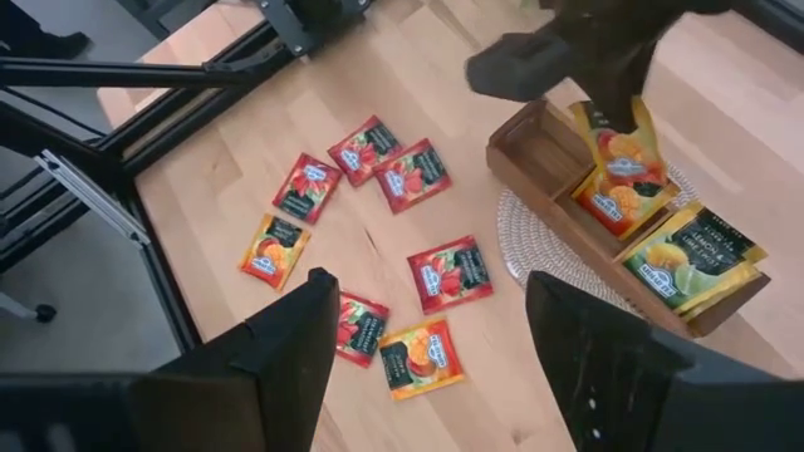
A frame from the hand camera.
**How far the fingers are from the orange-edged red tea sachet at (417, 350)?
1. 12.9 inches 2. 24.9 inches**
1.

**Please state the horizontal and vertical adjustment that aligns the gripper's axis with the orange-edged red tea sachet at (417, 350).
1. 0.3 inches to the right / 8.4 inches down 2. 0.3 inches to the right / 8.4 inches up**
1.

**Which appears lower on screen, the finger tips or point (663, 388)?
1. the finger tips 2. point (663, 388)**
2.

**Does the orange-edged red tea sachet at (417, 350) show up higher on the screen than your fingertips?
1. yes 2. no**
2.

